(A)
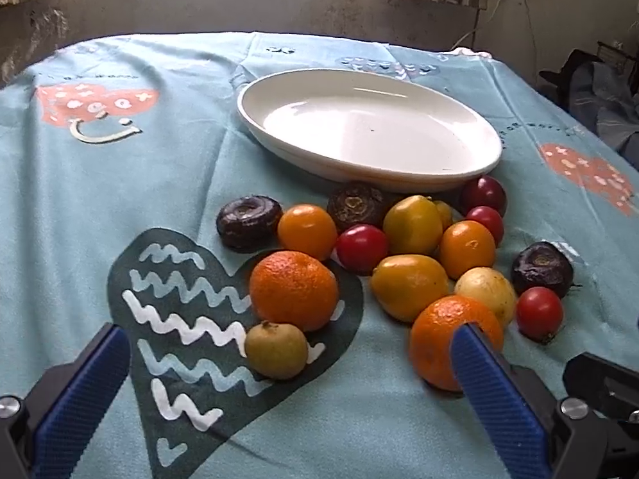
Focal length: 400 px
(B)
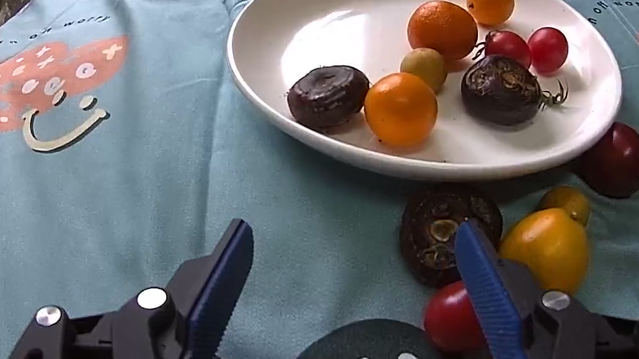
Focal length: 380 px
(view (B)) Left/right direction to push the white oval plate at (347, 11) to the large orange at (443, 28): right.
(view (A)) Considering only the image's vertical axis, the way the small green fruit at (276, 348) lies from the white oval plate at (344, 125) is down.
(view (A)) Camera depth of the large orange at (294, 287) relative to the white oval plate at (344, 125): closer.
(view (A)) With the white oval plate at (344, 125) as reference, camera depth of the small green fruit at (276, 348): closer.
